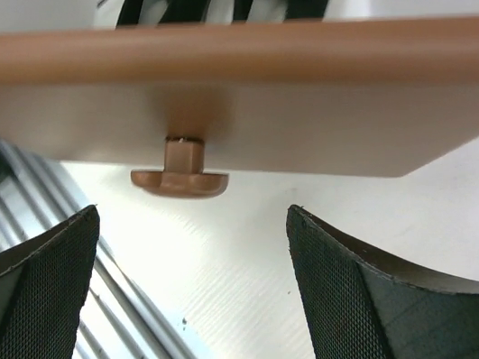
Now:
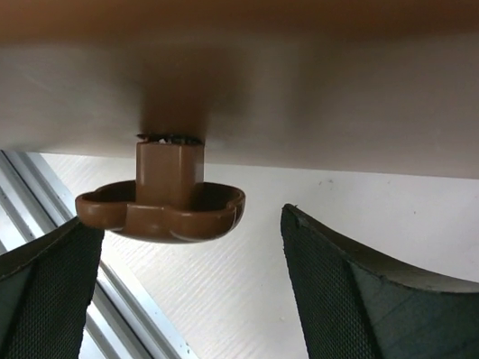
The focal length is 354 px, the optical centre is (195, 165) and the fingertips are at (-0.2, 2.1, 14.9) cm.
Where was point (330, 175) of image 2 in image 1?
[294, 185]
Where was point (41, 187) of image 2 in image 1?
[64, 198]
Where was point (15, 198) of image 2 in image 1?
[44, 206]
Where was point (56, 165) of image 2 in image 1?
[79, 179]
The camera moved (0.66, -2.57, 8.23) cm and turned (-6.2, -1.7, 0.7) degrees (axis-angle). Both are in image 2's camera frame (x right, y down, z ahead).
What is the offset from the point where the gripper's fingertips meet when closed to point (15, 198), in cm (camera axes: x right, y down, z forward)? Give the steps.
In image 1: (44, 206)
Lens distortion: small
With the camera's turn undone = (44, 206) rotated by (6.2, 1.7, -0.7) degrees = (58, 169)
Shift in x = 58 - 15 = 43 px
Pixels from centre = 58 - 195 = -137 px
Depth = (focal length · move right - pixels from centre · move ahead) / shift = (354 · 0.66 - (-137) · 8.23) / 43 = (233.64 - (-1127.51)) / 43 = 1361.15 / 43 = 31.7 cm
Right of the camera = (x - centre x) · depth / focal length = (15 - 195) · 31.7 / 354 = -16.1 cm
Down from the camera = (y - centre y) · depth / focal length = (198 - 165) · 31.7 / 354 = 3.0 cm
Offset = (right, down, depth) - fingertips = (-16.1, 3.0, 31.7) - (-0.2, 2.1, 14.9) = (-15.9, 0.9, 16.8) cm
Would the fingertips close on that exact spot? no
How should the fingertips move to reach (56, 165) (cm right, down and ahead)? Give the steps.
In image 1: (79, 179)
Lens distortion: small
With the camera's turn undone = (79, 179) rotated by (6.2, 1.7, -0.7) degrees = (90, 142)
Shift in x = 90 - 56 = 34 px
Pixels from centre = 90 - 195 = -105 px
Depth = (focal length · move right - pixels from centre · move ahead) / shift = (354 · 0.66 - (-105) · 8.23) / 34 = (233.64 - (-864.15)) / 34 = 1097.79 / 34 = 32.3 cm
Right of the camera = (x - centre x) · depth / focal length = (56 - 195) · 32.3 / 354 = -12.7 cm
Down from the camera = (y - centre y) · depth / focal length = (165 - 165) · 32.3 / 354 = 0.0 cm
Offset = (right, down, depth) - fingertips = (-12.7, 0.0, 32.3) - (-0.2, 2.1, 14.9) = (-12.5, -2.1, 17.4) cm
Would the fingertips close on that exact spot? no
